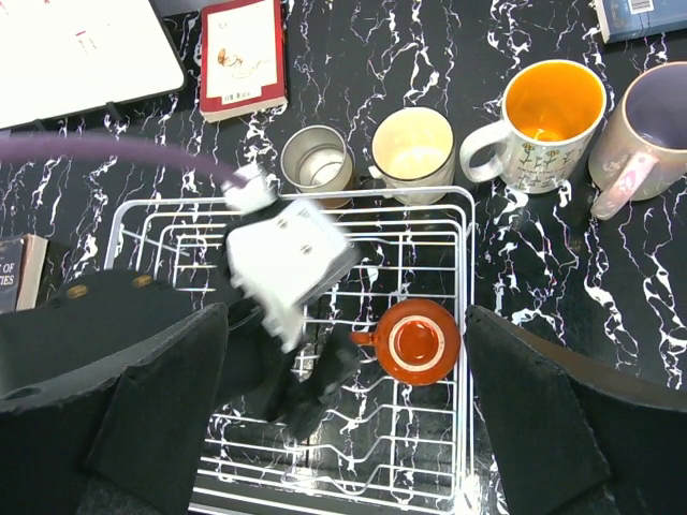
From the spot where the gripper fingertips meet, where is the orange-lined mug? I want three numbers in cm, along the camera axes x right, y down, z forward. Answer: 21.4, -17.7, 29.2
